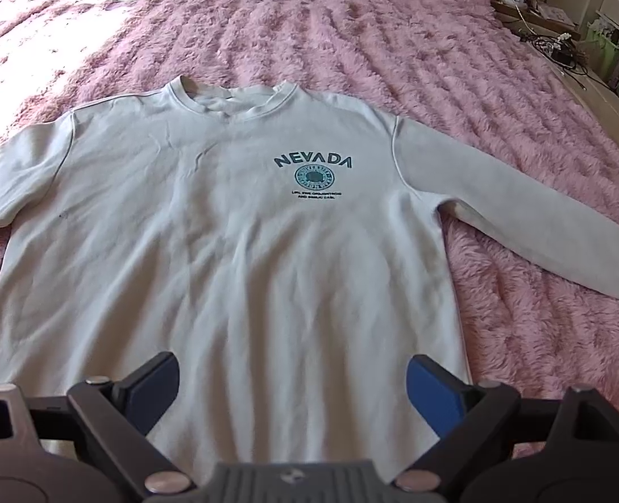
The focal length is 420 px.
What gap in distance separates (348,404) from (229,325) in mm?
122

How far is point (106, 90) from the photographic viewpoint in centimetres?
59.9

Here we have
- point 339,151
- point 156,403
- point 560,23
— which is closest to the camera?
point 156,403

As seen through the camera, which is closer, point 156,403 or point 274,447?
point 156,403

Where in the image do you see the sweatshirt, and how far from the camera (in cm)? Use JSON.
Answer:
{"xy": [219, 240], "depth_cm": 42.5}

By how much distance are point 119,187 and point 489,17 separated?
4.071 ft

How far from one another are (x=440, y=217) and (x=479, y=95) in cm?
39.1

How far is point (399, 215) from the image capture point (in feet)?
1.545

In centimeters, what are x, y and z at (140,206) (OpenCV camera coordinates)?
(-18.7, -5.1, 44.3)

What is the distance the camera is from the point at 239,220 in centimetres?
44.4

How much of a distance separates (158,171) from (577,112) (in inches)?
36.38

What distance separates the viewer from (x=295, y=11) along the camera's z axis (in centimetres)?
91.9

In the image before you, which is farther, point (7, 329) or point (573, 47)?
point (573, 47)

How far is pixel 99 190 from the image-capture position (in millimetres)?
451

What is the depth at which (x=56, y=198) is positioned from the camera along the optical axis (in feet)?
1.423

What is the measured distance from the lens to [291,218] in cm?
45.4

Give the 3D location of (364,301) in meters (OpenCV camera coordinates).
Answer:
(0.052, 0.047, 0.398)

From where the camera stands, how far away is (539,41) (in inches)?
46.95
